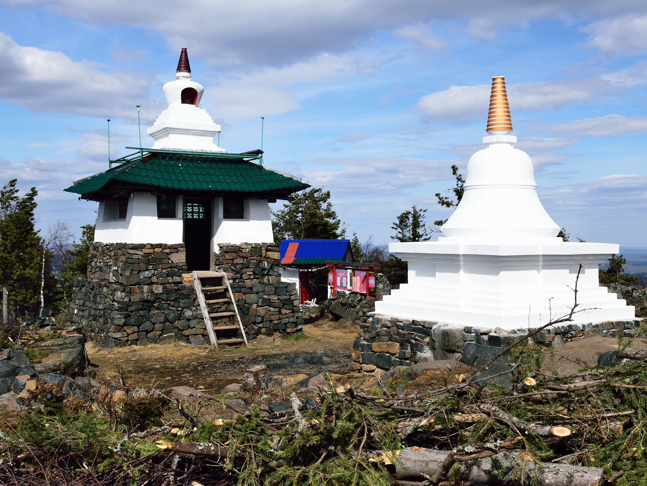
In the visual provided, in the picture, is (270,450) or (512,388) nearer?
(270,450)

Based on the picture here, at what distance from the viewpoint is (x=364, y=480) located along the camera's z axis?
11.6 ft

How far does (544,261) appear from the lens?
31.0 feet

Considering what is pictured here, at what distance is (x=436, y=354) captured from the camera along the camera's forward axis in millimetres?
9313

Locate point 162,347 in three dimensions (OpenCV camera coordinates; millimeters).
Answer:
(-4198, 2729, 16328)

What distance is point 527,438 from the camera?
385 centimetres

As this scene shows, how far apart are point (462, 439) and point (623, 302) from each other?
695 cm

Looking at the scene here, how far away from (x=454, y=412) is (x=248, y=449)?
1386mm

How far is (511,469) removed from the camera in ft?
11.7

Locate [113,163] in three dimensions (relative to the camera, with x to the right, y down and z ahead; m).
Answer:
(-5.97, -2.27, 17.69)

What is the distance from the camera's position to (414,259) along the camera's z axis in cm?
1054

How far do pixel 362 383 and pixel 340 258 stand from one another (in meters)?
12.1

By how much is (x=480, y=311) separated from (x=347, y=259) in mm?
12462

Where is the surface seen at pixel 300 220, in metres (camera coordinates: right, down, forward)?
(-1.15, -1.17, 31.50)

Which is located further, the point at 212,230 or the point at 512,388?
the point at 212,230

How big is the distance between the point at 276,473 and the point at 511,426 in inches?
58.3

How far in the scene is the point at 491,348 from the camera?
8.25m

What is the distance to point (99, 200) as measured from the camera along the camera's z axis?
18100 mm

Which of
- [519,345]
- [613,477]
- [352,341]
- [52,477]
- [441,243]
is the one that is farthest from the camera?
[352,341]

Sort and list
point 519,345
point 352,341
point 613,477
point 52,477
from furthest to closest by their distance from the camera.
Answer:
point 352,341 → point 519,345 → point 52,477 → point 613,477

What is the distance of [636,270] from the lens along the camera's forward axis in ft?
78.7

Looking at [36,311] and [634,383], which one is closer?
[634,383]

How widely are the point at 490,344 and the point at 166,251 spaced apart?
10.5m
